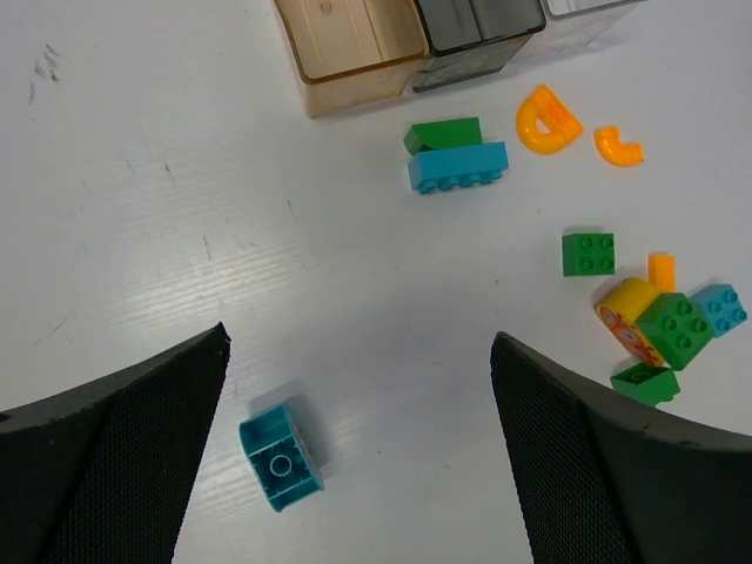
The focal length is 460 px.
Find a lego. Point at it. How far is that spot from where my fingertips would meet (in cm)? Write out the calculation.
Where the fingertips would meet: at (356, 339), depth ≈ 14.9 cm
Lego: at (717, 300), depth ≈ 35.4 cm
Ahead = object depth - fingertip depth = 35.4 - 14.9 = 20.5 cm
Right of the fingertips ≈ 27.3 cm
Down from the fingertips ≈ -0.6 cm
Total distance = sqrt(ahead^2 + right^2 + down^2) = sqrt(20.5^2 + 27.3^2 + (-0.6)^2) = 34.1 cm
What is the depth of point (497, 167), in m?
0.318
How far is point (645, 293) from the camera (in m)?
0.327
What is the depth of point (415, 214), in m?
0.342
